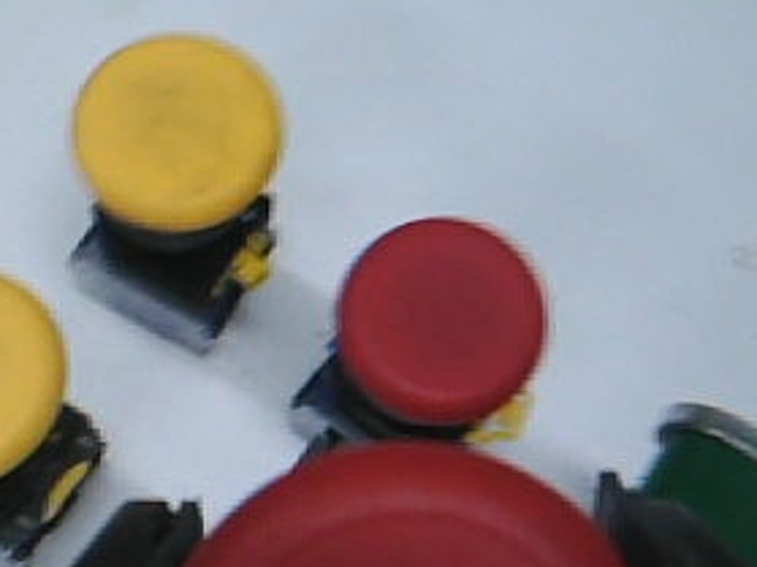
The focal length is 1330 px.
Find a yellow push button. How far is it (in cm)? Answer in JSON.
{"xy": [180, 128], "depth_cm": 23.9}
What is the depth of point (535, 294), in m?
0.238
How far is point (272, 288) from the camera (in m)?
0.313
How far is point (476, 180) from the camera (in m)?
0.329
